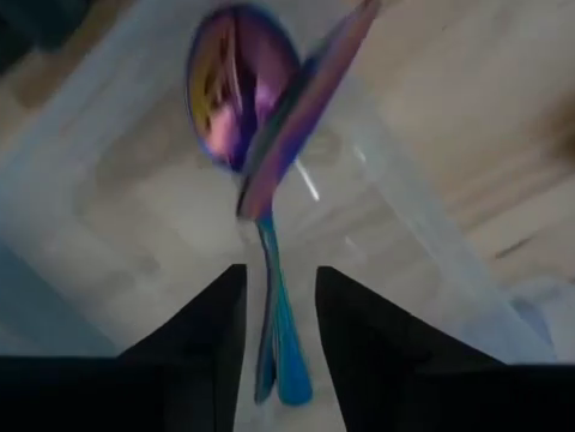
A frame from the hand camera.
Between point (x=34, y=119) and point (x=143, y=294), the one more in the foreground is point (x=34, y=119).
The picture puts point (x=1, y=105) at a depth of 14 cm.
Relative to the camera, point (x=169, y=88) is deeper than point (x=215, y=329) by 8 cm.
The depth of point (x=123, y=65) is 14 cm.
Point (x=34, y=119) lies at a distance from point (x=290, y=100) of about 11 cm.
From the viewpoint of this photo, point (x=290, y=100) is 11 cm away.
